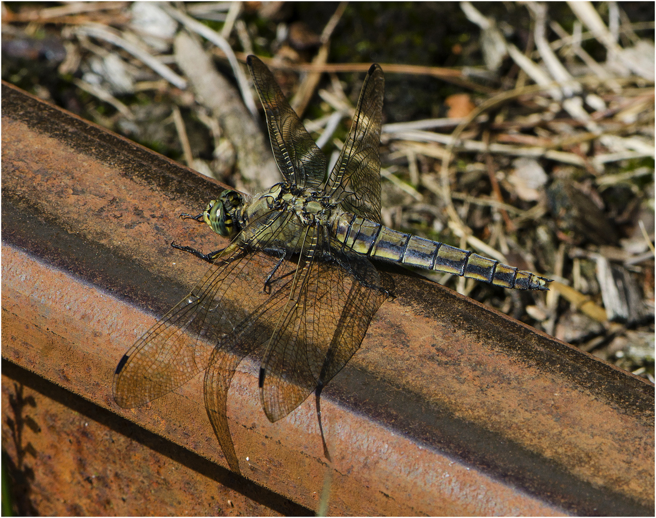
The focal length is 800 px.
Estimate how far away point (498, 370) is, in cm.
9.3
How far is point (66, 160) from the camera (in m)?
0.109
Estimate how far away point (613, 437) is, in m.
0.089
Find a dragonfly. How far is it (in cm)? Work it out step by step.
Position in the image: (290, 275)
Edge pixels: (139, 406), (382, 71)
Apparent size = √((382 − 139)² + (406 − 71)²) = 414 px
Actual size ≈ 5.5 cm
Distance = focal length × actual size / apparent size = 800 × 5.5 / 414 = 10.6 cm
